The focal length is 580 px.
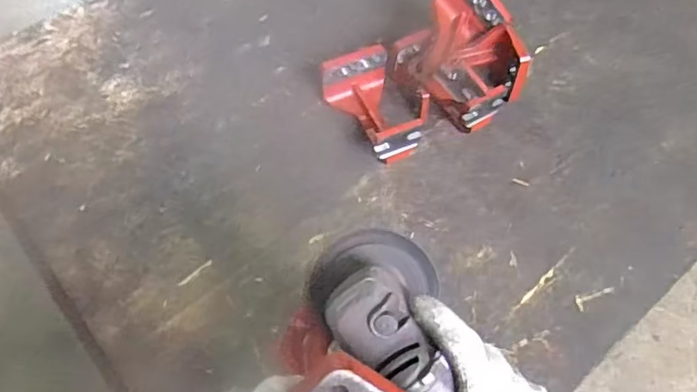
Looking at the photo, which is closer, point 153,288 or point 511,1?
point 153,288

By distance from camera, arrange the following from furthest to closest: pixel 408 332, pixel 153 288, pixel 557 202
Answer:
pixel 557 202 → pixel 153 288 → pixel 408 332

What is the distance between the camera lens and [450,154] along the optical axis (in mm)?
863

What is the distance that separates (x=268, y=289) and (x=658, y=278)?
51.8cm

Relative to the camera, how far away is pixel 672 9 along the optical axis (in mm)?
1044

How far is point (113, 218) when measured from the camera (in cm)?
80.1

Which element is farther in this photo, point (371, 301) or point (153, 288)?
point (153, 288)

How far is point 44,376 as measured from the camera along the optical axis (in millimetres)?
819

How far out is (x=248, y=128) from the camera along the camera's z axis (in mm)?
888

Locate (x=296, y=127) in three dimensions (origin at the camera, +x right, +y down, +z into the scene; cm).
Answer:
(-8.1, -10.7, 89.3)

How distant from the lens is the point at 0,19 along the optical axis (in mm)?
1179

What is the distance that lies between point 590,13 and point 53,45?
3.084 ft

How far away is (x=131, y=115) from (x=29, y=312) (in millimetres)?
324

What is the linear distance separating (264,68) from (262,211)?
0.866 feet

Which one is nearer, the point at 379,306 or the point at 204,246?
the point at 379,306

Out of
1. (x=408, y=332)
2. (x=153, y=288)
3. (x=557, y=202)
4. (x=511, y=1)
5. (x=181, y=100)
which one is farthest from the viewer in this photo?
(x=511, y=1)

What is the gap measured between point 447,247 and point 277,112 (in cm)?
33.8

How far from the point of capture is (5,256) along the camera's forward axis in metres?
0.904

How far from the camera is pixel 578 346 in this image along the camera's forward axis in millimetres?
719

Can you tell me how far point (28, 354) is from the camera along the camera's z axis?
0.827 metres

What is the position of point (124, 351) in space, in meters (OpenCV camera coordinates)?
(-0.271, 0.188, 0.702)

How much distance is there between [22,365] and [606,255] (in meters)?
0.828

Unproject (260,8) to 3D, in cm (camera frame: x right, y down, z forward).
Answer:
(-15.4, -32.7, 100.3)
